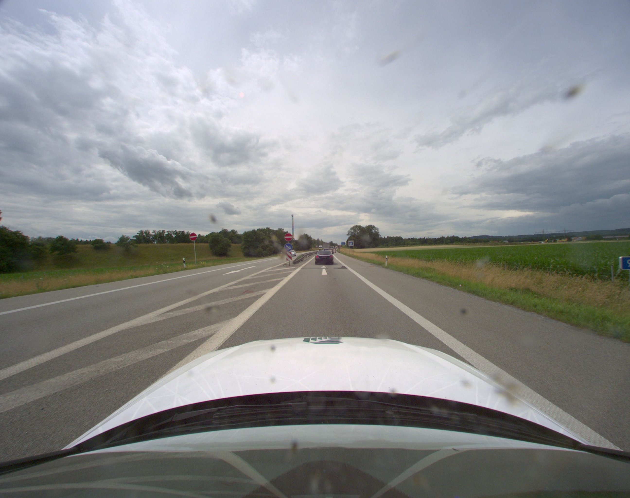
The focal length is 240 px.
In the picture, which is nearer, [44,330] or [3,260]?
[44,330]

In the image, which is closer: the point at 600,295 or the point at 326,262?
the point at 600,295

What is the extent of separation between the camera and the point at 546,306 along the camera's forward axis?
5.56m

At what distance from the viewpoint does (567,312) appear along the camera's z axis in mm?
5045

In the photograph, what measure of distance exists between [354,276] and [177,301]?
8.65 m

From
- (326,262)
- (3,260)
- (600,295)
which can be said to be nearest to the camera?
(600,295)

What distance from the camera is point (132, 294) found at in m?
8.29

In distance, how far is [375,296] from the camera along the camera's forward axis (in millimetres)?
7637

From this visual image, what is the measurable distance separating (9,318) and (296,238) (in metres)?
18.3

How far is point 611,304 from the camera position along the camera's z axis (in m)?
7.10

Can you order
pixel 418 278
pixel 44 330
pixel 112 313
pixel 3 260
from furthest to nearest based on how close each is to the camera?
1. pixel 3 260
2. pixel 418 278
3. pixel 112 313
4. pixel 44 330

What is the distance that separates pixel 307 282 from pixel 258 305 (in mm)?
4554

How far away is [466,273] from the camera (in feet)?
45.5

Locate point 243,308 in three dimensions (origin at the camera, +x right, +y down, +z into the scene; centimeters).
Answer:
(-197, 156, 610)

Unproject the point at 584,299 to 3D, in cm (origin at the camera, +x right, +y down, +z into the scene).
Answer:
(850, 165, 755)

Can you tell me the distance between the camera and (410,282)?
10.8 m

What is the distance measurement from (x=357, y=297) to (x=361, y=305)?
105cm

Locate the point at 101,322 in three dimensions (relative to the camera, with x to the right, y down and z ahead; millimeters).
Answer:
(-4619, 1558, 5008)

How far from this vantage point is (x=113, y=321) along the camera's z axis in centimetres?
505

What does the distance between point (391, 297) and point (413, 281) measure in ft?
14.1

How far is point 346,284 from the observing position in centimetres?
1017

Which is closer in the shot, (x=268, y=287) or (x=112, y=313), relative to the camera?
(x=112, y=313)

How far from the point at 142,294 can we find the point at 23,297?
12.3 feet
